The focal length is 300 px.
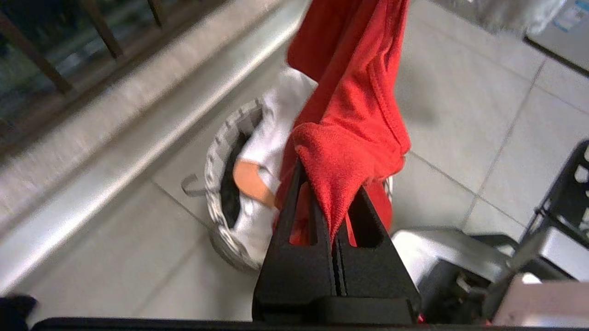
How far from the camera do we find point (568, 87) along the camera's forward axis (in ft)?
3.901

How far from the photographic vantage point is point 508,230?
93.5 cm

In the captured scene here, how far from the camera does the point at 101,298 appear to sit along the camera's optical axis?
2.528 ft

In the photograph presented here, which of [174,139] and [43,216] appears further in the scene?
[174,139]

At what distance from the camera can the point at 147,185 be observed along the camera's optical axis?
0.899m

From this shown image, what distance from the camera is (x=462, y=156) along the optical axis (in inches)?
40.57

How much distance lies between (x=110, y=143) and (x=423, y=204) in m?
0.889

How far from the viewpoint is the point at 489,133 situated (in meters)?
1.076

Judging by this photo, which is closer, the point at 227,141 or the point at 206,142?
the point at 227,141

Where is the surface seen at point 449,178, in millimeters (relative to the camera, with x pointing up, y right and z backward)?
(-34, 510, -993)

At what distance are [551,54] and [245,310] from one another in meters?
1.545

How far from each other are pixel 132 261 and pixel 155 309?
0.147 metres

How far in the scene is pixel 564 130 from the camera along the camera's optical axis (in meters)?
1.105

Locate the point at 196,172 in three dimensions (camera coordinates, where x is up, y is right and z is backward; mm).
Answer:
(-13, -313, -935)

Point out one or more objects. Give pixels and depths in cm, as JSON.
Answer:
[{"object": "white T-shirt", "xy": [272, 137], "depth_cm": 61.0}]

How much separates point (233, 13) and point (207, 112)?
1.007 ft

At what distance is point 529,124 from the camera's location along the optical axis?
1.105 meters

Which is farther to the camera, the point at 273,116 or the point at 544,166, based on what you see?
the point at 544,166
